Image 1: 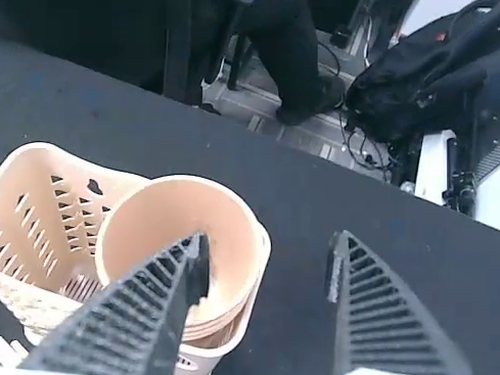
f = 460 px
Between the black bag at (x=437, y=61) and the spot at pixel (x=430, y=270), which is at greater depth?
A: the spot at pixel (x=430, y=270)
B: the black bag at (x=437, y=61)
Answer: B
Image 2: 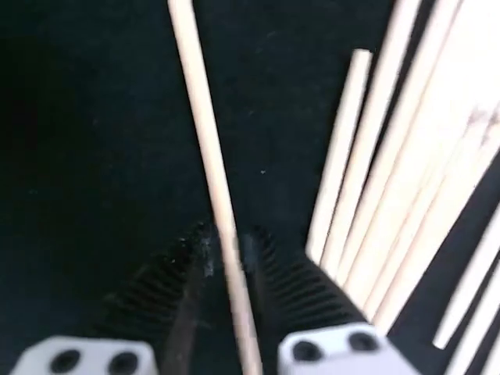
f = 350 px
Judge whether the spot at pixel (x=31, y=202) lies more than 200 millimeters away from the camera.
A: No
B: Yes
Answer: A
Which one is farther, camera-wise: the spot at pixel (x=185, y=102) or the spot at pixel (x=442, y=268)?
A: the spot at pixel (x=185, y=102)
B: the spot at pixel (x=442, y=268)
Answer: B
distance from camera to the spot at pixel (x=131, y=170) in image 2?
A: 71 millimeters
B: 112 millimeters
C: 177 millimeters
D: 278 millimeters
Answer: B
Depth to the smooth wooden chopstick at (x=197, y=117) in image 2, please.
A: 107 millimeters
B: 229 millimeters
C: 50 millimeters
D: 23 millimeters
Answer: A
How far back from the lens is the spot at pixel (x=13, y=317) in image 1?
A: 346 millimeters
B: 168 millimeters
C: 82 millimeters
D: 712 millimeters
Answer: A
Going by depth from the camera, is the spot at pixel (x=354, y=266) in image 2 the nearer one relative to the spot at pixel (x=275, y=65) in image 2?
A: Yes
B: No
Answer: B
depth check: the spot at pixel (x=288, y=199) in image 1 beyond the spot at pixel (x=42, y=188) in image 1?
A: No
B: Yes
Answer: B
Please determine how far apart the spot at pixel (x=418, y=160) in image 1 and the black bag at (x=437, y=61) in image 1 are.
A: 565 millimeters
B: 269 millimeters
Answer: B
